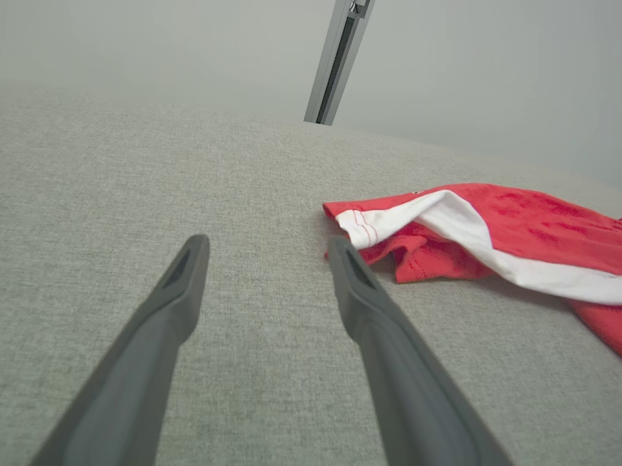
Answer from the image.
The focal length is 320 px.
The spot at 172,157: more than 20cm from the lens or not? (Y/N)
Y
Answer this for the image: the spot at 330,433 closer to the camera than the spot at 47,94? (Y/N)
Y
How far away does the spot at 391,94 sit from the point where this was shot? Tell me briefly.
70.4cm from the camera.
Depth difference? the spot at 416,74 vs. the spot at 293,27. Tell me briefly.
Depth difference is 11.0cm.
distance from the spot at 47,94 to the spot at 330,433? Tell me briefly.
roughly 39.3cm
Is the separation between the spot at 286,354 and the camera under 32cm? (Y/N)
Y
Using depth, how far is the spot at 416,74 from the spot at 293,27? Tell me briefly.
It comes to 28.1cm.
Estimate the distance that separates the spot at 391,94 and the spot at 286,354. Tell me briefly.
Close to 68.6cm.
